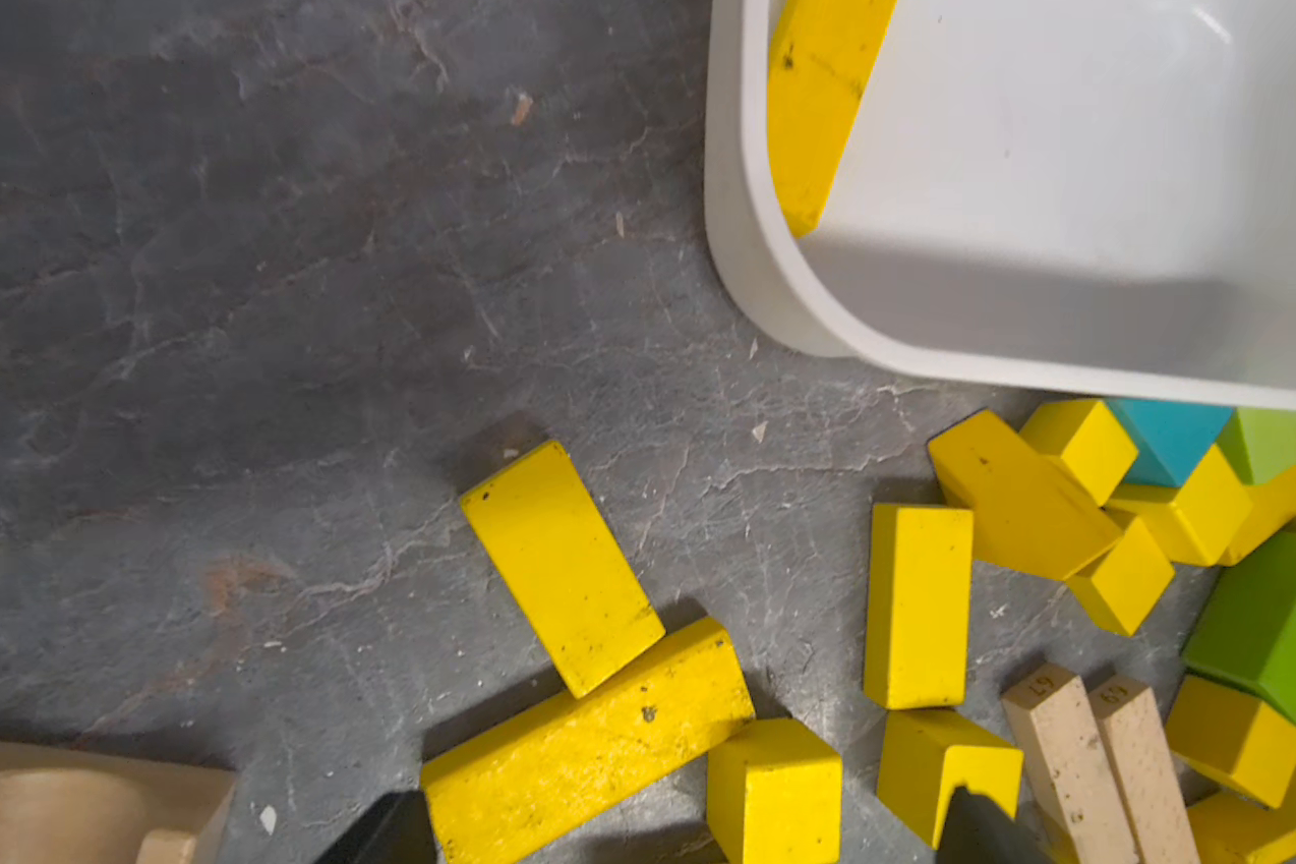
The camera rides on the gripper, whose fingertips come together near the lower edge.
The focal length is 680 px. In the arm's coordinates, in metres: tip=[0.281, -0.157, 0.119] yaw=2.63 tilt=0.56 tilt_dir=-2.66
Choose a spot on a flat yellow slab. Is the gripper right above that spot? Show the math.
Flat yellow slab: pixel (560, 566)
Going straight down, the gripper lands at: (563, 647)
Error right in the image ≈ -0.001 m
Error up in the image ≈ 0.021 m
Image right, in the arm's axes = (cos(yaw), sin(yaw)) = (cos(2.63), sin(2.63)) = (-0.872, 0.490)
Image up, in the arm's axes = (-sin(yaw), cos(yaw)) = (-0.490, -0.872)
Move = error right × image right + error up × image up = -0.001 × (-0.872, 0.490) + 0.021 × (-0.490, -0.872) = (-0.009, -0.019) m
Goal = tip + move = (0.281, -0.157) + (-0.009, -0.019) = (0.272, -0.176) m
Distance to move = √((-0.009)² + (-0.019)²) = 0.021 m
Lined up (within 0.02 m)? 0.021 ≥ 0.02, so no
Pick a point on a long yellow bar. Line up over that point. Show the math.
Long yellow bar: pixel (590, 749)
Going straight down, the gripper lands at: (563, 647)
Error right in the image ≈ 0.007 m
Error up in the image ≈ -0.027 m
Image right, in the arm's axes = (cos(yaw), sin(yaw)) = (cos(2.63), sin(2.63)) = (-0.872, 0.490)
Image up, in the arm's axes = (-sin(yaw), cos(yaw)) = (-0.490, -0.872)
Move = error right × image right + error up × image up = 0.007 × (-0.872, 0.490) + (-0.027) × (-0.490, -0.872) = (0.007, 0.027) m
Goal = tip + move = (0.281, -0.157) + (0.007, 0.027) = (0.288, -0.130) m
Distance to move = √(0.007² + 0.027²) = 0.028 m
Lined up to begin with (within 0.02 m)? 0.028 ≥ 0.02, so no
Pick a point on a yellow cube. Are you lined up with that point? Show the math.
Yellow cube: pixel (773, 795)
Going straight down, the gripper lands at: (563, 647)
Error right in the image ≈ 0.056 m
Error up in the image ≈ -0.040 m
Image right, in the arm's axes = (cos(yaw), sin(yaw)) = (cos(2.63), sin(2.63)) = (-0.872, 0.490)
Image up, in the arm's axes = (-sin(yaw), cos(yaw)) = (-0.490, -0.872)
Move = error right × image right + error up × image up = 0.056 × (-0.872, 0.490) + (-0.040) × (-0.490, -0.872) = (-0.029, 0.062) m
Goal = tip + move = (0.281, -0.157) + (-0.029, 0.062) = (0.252, -0.095) m
Distance to move = √((-0.029)² + 0.062²) = 0.068 m
Lined up (within 0.02 m)? 0.068 ≥ 0.02, so no
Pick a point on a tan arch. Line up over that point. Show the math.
Tan arch: pixel (20, 846)
Going straight down, the gripper lands at: (563, 647)
Error right in the image ≈ -0.119 m
Error up in the image ≈ -0.030 m
Image right, in the arm's axes = (cos(yaw), sin(yaw)) = (cos(2.63), sin(2.63)) = (-0.872, 0.490)
Image up, in the arm's axes = (-sin(yaw), cos(yaw)) = (-0.490, -0.872)
Move = error right × image right + error up × image up = -0.119 × (-0.872, 0.490) + (-0.030) × (-0.490, -0.872) = (0.118, -0.032) m
Goal = tip + move = (0.281, -0.157) + (0.118, -0.032) = (0.399, -0.189) m
Distance to move = √(0.118² + (-0.032)²) = 0.122 m
Lined up to begin with (within 0.02 m)? 0.122 ≥ 0.02, so no
